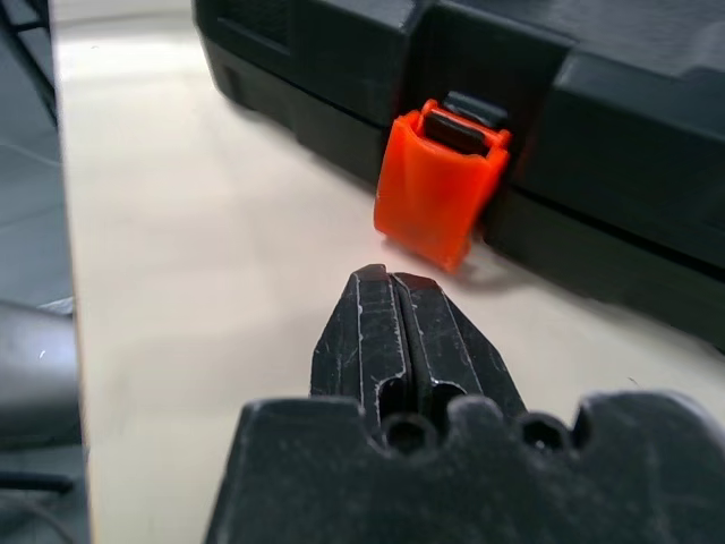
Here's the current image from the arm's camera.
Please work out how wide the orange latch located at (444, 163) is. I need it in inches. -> Approximately 1.1 inches
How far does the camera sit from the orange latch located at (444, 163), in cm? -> Approximately 10.4 centimeters
